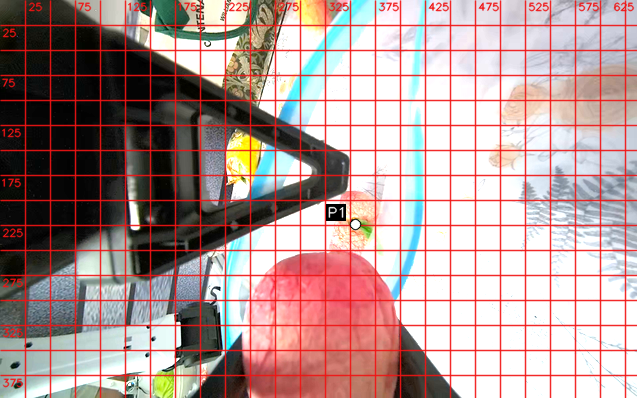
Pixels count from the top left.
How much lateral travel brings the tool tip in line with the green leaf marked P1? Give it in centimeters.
3.6 to the right
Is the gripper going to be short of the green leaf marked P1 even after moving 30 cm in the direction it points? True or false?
False
